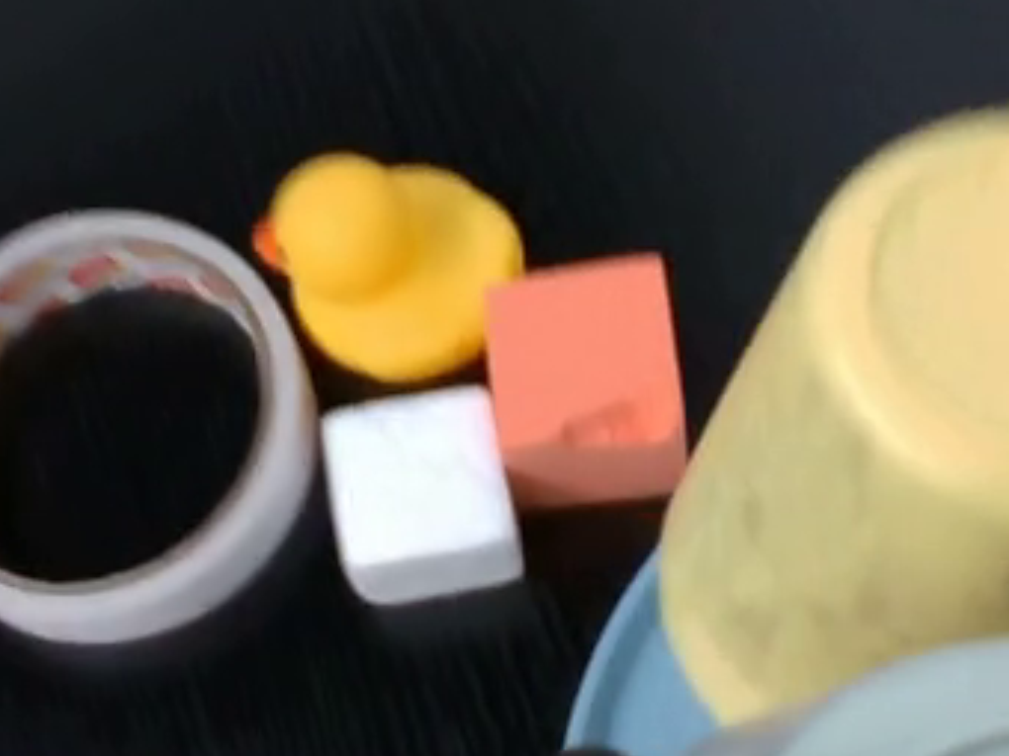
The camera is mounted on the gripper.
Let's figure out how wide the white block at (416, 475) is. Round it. The white block at (416, 475) is roughly 4 centimeters across.
